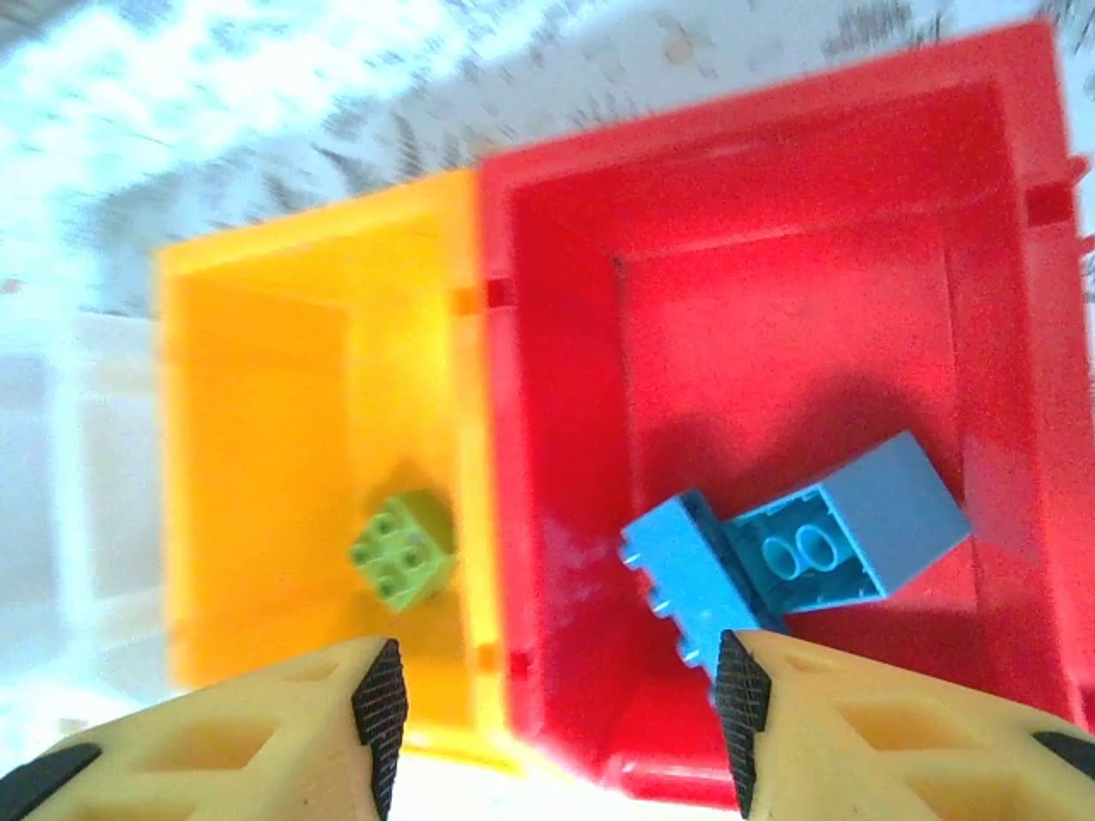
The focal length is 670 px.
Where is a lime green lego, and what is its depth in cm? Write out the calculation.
Pixel: (401, 551)
Edge pixels: (371, 585), (446, 510)
Span in the image = √((446 − 371)² + (585 − 510)²) = 106 px
True span ≈ 3.8 cm
Depth = focal length × true span / span in the image = 670 × 3.8 / 106 = 24.0 cm
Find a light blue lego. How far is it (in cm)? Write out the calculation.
Pixel: (846, 539)
Edge pixels: (754, 586), (945, 489)
Span in the image = √((945 − 754)² + (586 − 489)²) = 214 px
True span ≈ 5.8 cm
Depth = focal length × true span / span in the image = 670 × 5.8 / 214 = 18.2 cm
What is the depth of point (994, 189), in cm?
13.4
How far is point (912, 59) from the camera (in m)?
0.13
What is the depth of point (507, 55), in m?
0.25
